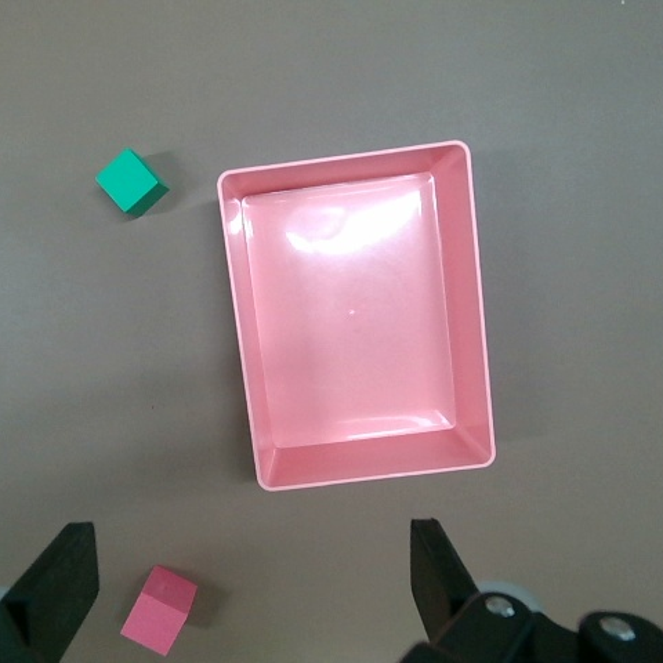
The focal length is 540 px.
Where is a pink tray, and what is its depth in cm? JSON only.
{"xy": [355, 256], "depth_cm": 60.8}
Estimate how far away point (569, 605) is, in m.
0.656
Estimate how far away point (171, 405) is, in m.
0.639
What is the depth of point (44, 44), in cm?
59.0
